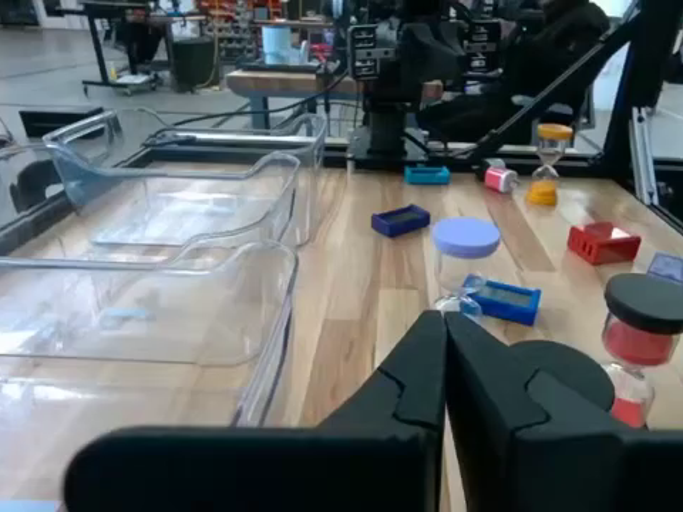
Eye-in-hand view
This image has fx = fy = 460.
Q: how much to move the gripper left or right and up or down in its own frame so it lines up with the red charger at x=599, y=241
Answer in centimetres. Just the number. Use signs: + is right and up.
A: 18.2, -7.9
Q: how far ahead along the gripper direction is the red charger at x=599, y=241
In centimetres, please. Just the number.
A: 32.7
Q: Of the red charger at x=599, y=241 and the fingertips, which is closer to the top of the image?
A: the red charger at x=599, y=241
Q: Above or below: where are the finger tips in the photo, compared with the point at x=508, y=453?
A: above
